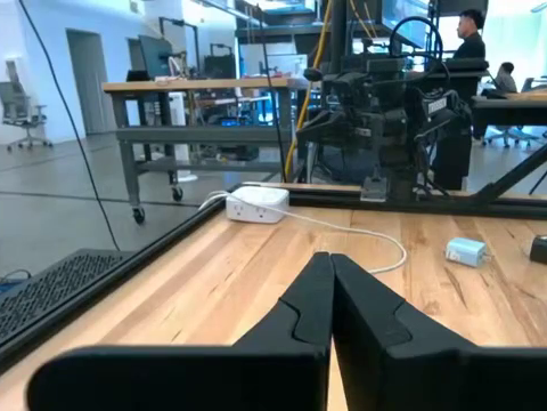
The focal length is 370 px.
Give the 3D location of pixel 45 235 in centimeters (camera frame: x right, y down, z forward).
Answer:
(-152.3, 20.3, 255.8)

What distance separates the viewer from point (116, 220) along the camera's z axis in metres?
2.70

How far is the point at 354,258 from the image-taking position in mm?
516

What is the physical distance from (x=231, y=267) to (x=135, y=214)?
8.017 feet

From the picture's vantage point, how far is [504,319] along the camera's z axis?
1.214 feet

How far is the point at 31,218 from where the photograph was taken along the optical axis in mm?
2890

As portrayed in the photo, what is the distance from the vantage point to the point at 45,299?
0.74 meters

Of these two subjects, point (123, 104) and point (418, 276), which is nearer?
point (418, 276)

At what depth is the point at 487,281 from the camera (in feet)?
1.43

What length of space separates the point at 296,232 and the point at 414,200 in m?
0.25

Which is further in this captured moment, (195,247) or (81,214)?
(81,214)

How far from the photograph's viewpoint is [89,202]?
3.17 metres

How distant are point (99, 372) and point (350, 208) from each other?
69.6cm

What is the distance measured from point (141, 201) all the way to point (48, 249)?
83.2 centimetres

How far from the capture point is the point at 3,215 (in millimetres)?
3003

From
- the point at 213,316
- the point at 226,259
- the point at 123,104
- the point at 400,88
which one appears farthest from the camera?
the point at 123,104

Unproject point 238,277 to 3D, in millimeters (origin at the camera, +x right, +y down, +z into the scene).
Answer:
(-44, 95, 487)

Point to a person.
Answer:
[466,46]
